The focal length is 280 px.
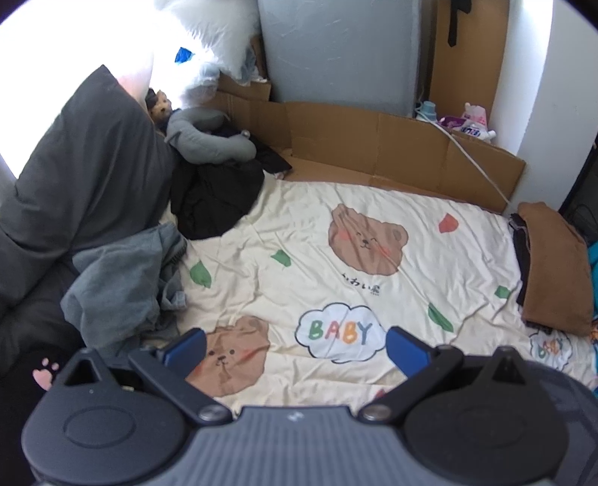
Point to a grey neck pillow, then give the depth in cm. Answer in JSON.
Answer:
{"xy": [208, 138], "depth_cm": 66.8}

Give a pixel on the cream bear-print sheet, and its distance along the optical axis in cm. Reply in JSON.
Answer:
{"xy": [373, 232], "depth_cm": 64.7}

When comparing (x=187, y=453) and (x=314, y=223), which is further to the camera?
(x=314, y=223)

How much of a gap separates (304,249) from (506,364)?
56.8cm

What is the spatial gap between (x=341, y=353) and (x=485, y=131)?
0.667 m

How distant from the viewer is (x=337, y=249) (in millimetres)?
625

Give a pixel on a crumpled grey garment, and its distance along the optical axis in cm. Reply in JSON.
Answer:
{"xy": [121, 285], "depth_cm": 42.4}

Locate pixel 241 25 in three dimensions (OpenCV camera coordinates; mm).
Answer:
(-158, -593, 574)

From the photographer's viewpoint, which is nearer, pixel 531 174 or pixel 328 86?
pixel 531 174

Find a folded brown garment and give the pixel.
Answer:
[550, 266]

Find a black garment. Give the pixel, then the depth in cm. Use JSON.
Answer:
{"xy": [215, 194], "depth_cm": 68.3}

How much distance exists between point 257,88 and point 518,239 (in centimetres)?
81.9

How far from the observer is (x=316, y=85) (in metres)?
0.703

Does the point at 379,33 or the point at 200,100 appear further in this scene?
the point at 200,100

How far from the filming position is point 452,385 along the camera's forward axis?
73mm

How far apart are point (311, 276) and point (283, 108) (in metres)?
0.514

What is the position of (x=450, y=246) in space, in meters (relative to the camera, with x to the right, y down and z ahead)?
(0.367, 0.007, 0.607)

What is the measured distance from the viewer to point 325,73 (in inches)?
26.21

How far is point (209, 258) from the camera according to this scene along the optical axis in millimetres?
617

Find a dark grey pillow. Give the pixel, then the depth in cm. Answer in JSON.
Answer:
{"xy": [68, 187], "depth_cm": 45.5}

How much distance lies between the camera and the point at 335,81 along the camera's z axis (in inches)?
26.60

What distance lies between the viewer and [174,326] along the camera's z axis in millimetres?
514

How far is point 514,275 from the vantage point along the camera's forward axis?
0.524 metres
